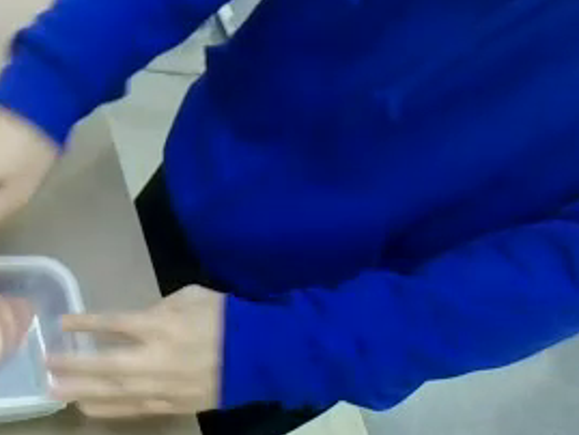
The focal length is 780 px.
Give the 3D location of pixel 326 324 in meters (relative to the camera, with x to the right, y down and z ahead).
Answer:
(0.028, 0.079, 0.581)

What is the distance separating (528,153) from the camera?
0.560 metres

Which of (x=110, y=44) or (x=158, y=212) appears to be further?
(x=158, y=212)

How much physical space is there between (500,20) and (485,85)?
1.99 inches

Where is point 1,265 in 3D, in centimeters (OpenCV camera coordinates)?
(-23.8, 3.7, 61.6)

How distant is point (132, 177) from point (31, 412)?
161.3 cm

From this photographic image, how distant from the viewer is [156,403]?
578 mm

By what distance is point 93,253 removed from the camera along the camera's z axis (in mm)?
737

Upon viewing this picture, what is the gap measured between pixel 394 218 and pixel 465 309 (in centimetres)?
10.5

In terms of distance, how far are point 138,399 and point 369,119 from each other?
11.22 inches

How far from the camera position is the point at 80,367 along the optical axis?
55.4 centimetres

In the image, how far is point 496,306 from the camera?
56.8 cm

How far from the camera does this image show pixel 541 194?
1.900ft

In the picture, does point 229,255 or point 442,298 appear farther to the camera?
point 229,255

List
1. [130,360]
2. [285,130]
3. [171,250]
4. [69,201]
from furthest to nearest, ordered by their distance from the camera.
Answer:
[171,250], [69,201], [285,130], [130,360]

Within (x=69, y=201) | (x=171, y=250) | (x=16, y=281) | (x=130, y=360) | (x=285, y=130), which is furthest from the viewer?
(x=171, y=250)

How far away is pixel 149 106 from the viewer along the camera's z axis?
238.0 cm

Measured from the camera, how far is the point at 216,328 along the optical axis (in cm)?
57.5

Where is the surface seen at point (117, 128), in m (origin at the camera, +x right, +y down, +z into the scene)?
(-0.494, -0.267, 2.239)

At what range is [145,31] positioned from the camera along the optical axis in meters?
0.606

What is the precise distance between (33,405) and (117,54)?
28.1cm

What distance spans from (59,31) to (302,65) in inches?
8.01

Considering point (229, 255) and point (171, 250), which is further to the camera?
point (171, 250)
